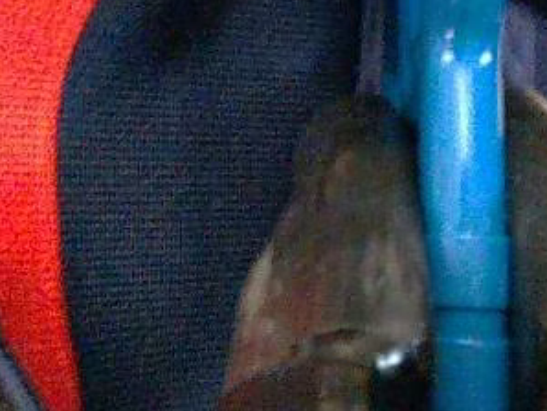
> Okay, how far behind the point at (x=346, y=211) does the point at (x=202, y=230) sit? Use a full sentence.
In this image, the point at (x=202, y=230) is behind the point at (x=346, y=211) by roughly 3.9 cm.
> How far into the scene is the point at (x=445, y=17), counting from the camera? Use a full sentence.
From where the picture was taken, the point at (x=445, y=17) is about 6.6 cm away.
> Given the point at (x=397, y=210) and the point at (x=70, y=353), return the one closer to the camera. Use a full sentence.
Between the point at (x=70, y=353) and the point at (x=397, y=210), the nearer to the camera turns out to be the point at (x=397, y=210).
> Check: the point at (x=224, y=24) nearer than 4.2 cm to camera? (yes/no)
No
